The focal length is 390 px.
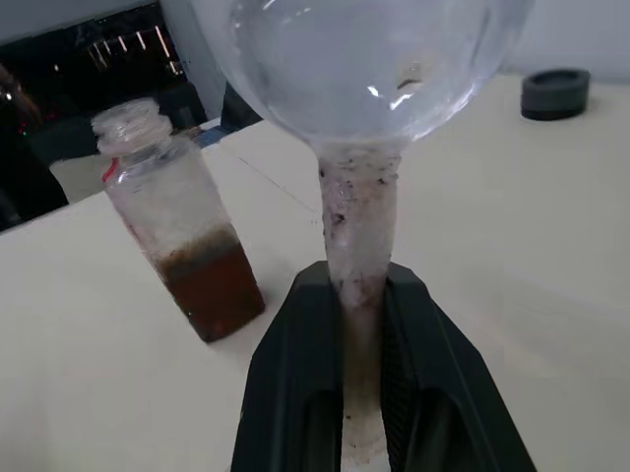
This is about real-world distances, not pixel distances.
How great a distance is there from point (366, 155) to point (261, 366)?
0.040m

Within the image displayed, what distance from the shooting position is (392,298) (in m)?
0.073

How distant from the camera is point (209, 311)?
0.262 meters

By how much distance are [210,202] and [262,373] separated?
19.2cm

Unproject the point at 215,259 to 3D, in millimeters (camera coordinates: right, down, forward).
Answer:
(-60, 15, 250)

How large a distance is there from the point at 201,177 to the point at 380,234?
0.183 meters

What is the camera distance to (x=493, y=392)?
0.198 feet

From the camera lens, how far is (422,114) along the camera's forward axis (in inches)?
2.82

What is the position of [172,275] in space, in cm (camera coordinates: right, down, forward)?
(-8.3, 2.4, 23.9)

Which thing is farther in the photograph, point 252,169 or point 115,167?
point 252,169

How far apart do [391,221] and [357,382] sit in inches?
1.31

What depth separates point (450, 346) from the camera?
0.210ft

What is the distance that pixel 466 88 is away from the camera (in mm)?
72

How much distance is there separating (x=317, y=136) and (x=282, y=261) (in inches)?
10.21

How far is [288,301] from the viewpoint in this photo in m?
0.072

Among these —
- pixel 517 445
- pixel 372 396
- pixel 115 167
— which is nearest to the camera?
pixel 517 445

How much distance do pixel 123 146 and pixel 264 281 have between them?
0.151 meters

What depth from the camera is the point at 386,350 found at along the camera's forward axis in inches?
2.87

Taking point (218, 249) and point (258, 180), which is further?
point (258, 180)

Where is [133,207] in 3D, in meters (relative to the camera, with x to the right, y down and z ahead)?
(-0.095, -0.015, 0.212)

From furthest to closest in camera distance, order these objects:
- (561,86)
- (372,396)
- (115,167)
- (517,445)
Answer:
(561,86), (115,167), (372,396), (517,445)

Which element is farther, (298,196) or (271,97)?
(298,196)

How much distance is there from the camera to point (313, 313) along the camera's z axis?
68 millimetres
